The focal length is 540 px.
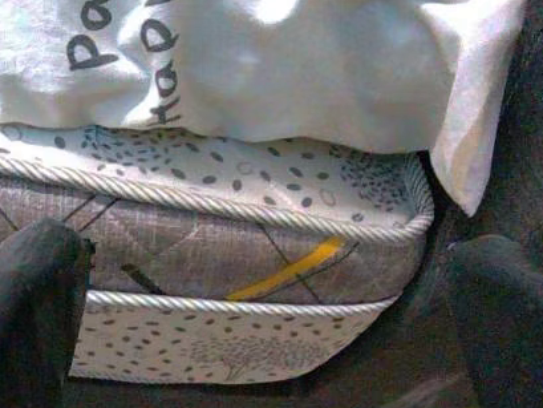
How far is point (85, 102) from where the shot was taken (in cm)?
24.6

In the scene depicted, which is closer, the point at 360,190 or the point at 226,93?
the point at 226,93

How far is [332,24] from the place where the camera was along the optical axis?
0.23 metres

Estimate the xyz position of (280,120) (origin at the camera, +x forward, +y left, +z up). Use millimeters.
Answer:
(277, -4, 42)

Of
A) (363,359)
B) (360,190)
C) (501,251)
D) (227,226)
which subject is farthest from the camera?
(363,359)

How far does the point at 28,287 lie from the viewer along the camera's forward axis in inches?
2.68

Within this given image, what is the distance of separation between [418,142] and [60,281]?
263mm

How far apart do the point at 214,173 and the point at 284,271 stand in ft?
0.23

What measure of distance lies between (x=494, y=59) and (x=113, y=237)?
0.19 meters

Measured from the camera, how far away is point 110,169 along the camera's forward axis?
0.27 m

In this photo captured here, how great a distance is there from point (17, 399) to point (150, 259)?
22.1 centimetres

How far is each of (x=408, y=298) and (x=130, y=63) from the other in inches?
9.23

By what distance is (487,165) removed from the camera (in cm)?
25.8

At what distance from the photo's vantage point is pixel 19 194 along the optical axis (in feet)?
0.81

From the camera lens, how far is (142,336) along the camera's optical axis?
1.162 feet

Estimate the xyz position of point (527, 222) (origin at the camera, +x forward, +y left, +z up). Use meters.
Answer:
(0.294, -0.133, -0.010)

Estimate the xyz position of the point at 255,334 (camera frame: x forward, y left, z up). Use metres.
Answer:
(0.366, 0.011, -0.089)

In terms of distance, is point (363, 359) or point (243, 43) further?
point (363, 359)

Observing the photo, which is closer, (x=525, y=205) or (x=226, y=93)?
(x=226, y=93)

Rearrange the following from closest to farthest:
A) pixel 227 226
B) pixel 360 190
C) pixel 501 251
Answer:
1. pixel 501 251
2. pixel 227 226
3. pixel 360 190

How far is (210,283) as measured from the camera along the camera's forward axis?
30.6 centimetres

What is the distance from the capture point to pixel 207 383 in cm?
46.3

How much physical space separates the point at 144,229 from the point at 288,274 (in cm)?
9.1
